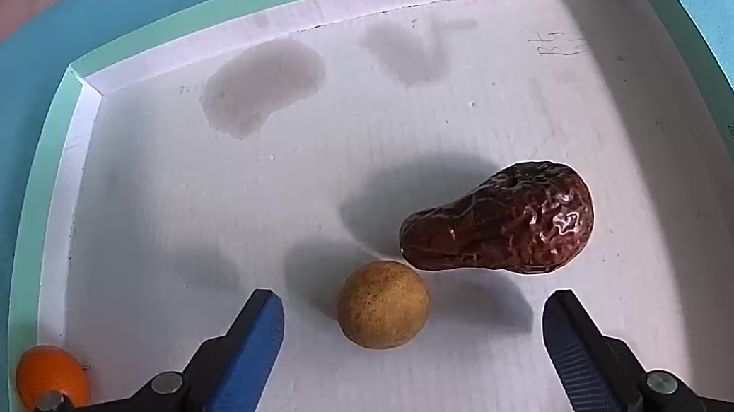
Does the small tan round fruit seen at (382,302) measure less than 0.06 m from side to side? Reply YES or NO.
YES
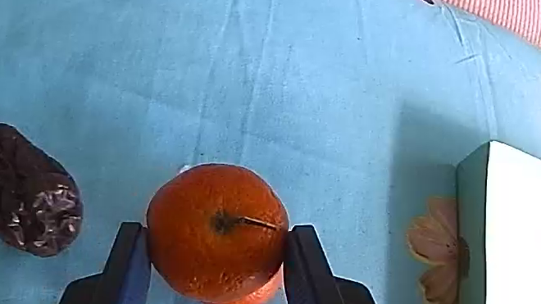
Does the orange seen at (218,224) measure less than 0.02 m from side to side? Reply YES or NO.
NO
